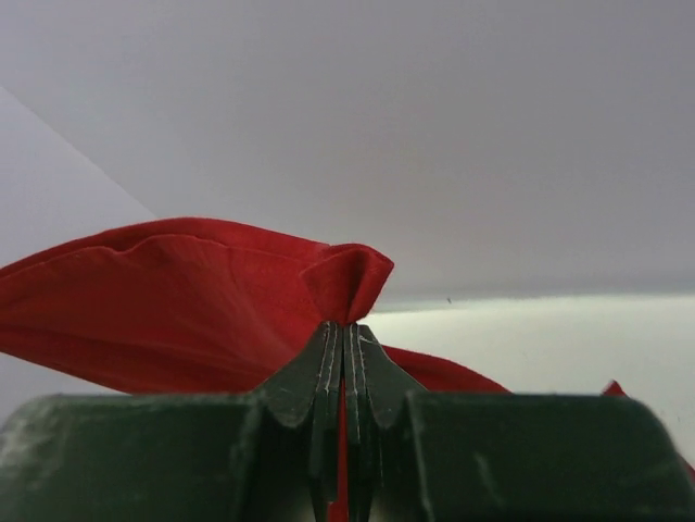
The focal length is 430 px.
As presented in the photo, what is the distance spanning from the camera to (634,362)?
1.842 feet

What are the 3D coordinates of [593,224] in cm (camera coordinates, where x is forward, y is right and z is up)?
(56.4, 33.0, 4.6)

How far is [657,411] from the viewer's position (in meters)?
0.512

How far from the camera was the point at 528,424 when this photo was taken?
3.2 centimetres

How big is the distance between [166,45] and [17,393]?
613mm

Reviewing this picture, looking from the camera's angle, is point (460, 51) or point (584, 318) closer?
point (460, 51)

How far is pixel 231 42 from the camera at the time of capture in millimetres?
520

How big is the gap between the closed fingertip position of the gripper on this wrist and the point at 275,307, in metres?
0.032

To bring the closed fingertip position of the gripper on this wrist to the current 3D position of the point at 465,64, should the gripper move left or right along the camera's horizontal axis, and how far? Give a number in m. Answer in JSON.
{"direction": "right", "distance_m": 0.130}

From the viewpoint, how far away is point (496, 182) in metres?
0.560

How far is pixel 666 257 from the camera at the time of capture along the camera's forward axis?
56.7cm

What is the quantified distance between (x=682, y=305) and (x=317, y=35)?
1.941 feet

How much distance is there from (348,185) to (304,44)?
8.69 inches

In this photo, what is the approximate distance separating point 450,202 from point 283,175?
0.867ft

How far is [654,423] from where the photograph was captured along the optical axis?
0.032 metres

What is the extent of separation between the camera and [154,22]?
53.1 centimetres

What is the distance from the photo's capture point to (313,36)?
48.0 cm

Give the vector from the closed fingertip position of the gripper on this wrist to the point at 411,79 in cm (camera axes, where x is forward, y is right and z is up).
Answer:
(33.5, 7.8, 22.3)

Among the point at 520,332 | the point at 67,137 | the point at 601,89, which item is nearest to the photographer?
the point at 601,89

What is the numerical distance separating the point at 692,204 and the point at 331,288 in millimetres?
545

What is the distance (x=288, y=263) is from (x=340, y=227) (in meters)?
0.596

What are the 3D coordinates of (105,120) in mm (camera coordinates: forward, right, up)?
(717, -406, 236)

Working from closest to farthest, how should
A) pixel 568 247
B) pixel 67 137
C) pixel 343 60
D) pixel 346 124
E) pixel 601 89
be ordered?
pixel 601 89
pixel 343 60
pixel 346 124
pixel 568 247
pixel 67 137

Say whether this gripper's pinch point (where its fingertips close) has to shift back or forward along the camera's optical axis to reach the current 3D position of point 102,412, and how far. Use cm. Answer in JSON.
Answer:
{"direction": "back", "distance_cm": 11.6}

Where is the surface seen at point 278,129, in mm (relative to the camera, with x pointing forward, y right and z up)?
(611, -95, 185)

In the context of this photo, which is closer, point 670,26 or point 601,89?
point 670,26

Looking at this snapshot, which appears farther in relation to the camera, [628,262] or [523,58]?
[628,262]
